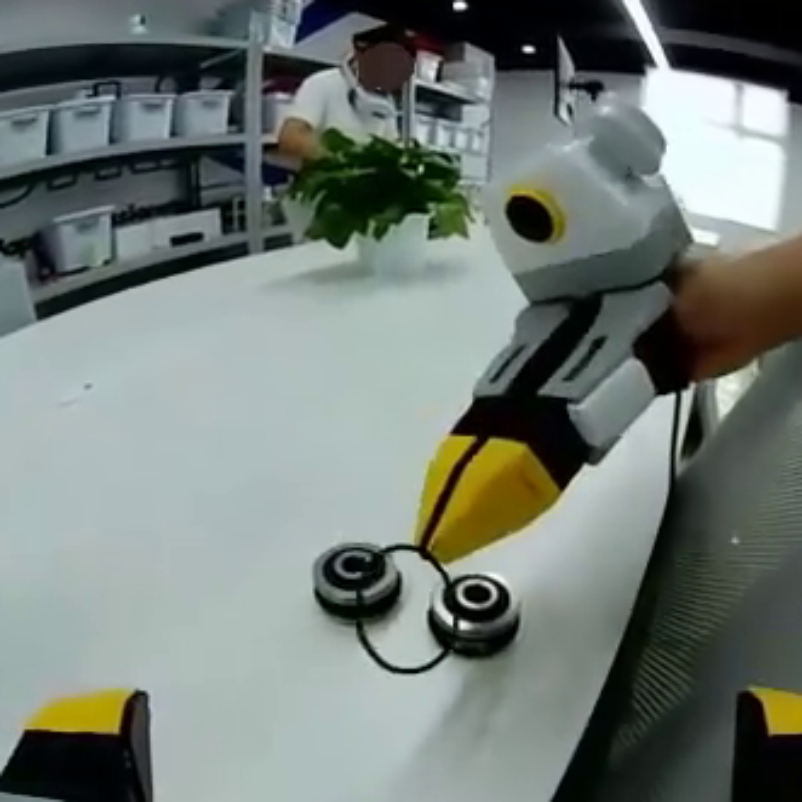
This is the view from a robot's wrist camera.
Looking at the small metal wheel at column 476, row 614, how wide is it?
A. 4.0 cm
B. 1.8 cm
=> A.
Estimate the camera's range to the small metal wheel at column 476, row 614.
A. 22.5 cm
B. 10.3 cm
=> A.
How far do you reckon the small metal wheel at column 476, row 614 is from the plant at column 362, row 187?
A. 86.4 cm
B. 125.4 cm
=> A.
